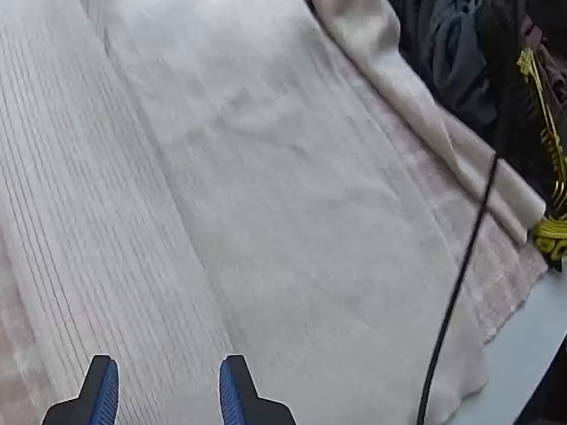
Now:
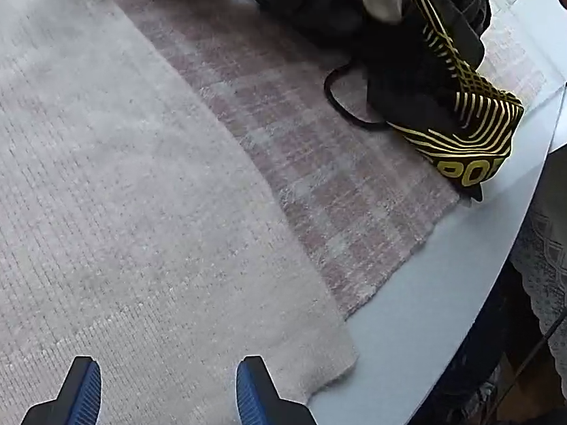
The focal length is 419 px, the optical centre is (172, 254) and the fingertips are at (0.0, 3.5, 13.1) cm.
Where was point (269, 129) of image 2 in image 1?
[439, 198]
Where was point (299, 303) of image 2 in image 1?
[462, 331]
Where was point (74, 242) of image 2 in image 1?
[337, 267]
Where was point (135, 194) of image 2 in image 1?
[370, 236]
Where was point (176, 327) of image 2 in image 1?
[396, 338]
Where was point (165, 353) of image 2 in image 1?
[389, 358]
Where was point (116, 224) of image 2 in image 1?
[360, 257]
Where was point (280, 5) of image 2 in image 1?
[448, 96]
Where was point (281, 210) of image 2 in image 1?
[453, 262]
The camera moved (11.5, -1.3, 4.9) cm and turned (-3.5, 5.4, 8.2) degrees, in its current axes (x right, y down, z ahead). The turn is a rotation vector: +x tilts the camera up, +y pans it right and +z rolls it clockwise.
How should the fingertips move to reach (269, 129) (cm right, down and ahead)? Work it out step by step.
In image 1: (439, 198)
Lens distortion: too large to triangulate
Depth by eye: about 24.9 cm
Right of the camera: about 6.1 cm
Down from the camera: about -7.8 cm
Offset = (right, down, depth) - fingertips = (6.1, -7.8, 24.9) - (0.0, 3.5, 13.1) = (6.1, -11.3, 11.8) cm
Would closing now pinch that exact spot? no
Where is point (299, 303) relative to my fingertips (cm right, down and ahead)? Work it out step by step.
In image 1: (462, 331)
Lens distortion: too large to triangulate
Depth by eye: about 20.4 cm
Right of the camera: about 6.4 cm
Down from the camera: about 2.5 cm
Offset = (right, down, depth) - fingertips = (6.4, 2.5, 20.4) - (0.0, 3.5, 13.1) = (6.4, -1.0, 7.3) cm
Would closing now pinch that exact spot? no
